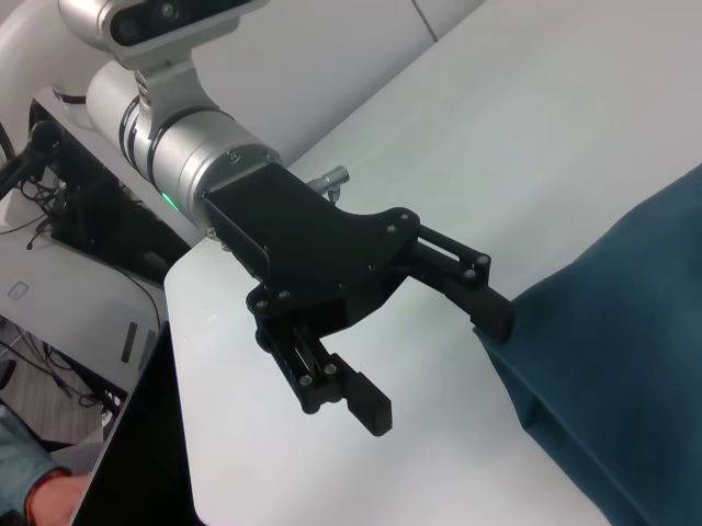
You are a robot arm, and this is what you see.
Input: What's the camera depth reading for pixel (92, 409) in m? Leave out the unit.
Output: 1.796
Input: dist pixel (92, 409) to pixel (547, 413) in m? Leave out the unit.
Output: 1.685
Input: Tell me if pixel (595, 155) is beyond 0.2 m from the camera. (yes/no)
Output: yes
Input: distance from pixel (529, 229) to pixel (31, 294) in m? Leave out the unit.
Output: 1.455
